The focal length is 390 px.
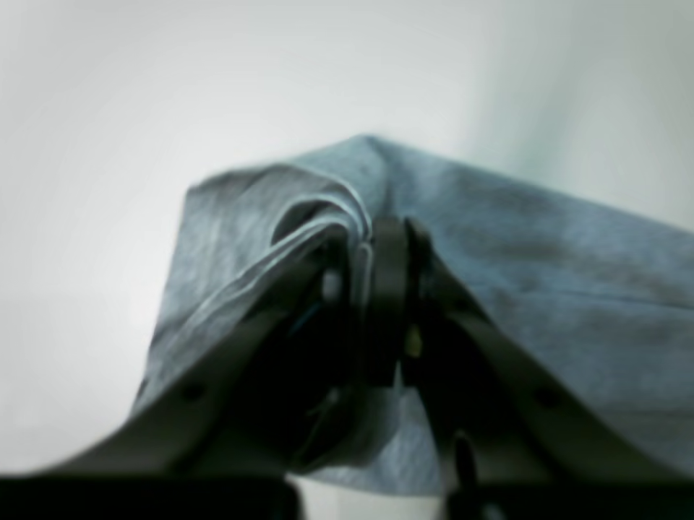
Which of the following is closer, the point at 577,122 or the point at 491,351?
the point at 491,351

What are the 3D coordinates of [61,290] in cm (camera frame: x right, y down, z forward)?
(-14.4, 1.6, 21.0)

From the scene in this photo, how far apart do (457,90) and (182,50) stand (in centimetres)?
14.4

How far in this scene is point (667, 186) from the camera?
221 mm

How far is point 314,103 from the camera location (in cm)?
20.9

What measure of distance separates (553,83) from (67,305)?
0.287 meters

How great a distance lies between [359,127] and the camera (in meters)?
0.211

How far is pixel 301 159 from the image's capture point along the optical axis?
0.680 ft

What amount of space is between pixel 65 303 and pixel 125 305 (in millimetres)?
29

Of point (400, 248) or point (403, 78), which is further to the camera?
point (403, 78)

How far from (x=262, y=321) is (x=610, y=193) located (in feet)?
0.743

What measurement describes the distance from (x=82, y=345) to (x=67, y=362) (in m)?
0.012

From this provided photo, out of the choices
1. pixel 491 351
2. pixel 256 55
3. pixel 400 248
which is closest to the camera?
pixel 491 351

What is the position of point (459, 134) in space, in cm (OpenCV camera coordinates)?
(6.3, -7.0, 21.4)

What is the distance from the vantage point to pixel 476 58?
8.33 inches

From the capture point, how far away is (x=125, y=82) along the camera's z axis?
20.4cm

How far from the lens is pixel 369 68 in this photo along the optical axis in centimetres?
20.9

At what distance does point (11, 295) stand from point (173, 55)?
5.70 inches

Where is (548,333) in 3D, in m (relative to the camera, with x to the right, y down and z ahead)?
(0.098, 0.036, 0.182)

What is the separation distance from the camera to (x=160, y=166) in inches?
8.18

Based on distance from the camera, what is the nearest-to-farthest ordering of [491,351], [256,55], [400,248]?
[491,351] < [400,248] < [256,55]

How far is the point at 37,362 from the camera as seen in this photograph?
0.695ft

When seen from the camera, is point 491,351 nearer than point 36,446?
Yes
